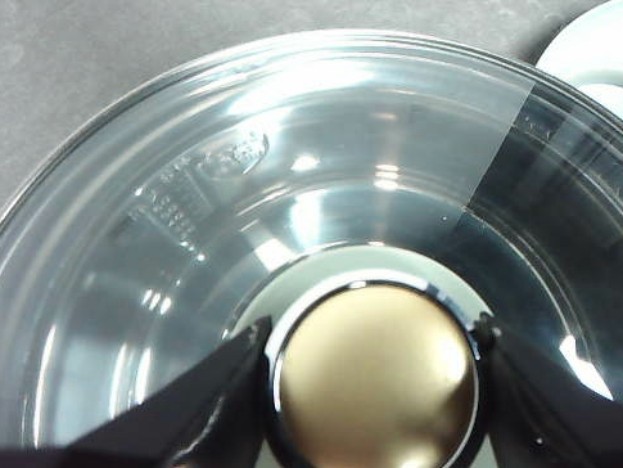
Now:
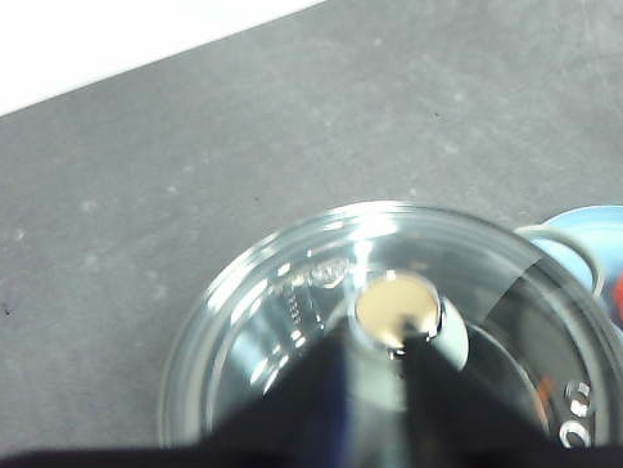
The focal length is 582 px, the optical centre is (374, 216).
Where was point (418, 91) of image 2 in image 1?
out of view
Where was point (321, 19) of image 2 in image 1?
out of view
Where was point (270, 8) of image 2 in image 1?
out of view
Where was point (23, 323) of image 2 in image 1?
out of view
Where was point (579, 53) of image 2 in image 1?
out of view
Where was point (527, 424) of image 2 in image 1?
on the gripper
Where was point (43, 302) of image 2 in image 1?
out of view
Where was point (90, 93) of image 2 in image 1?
out of view
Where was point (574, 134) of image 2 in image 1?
out of view
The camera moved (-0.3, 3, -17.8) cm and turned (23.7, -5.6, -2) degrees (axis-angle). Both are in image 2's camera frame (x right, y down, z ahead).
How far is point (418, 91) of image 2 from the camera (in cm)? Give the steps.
Same point in image 1: out of view, so can't triangulate
Depth by eye ≈ 68.6 cm
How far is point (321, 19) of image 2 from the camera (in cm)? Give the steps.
Same point in image 1: out of view, so can't triangulate
Depth by eye ≈ 78.8 cm
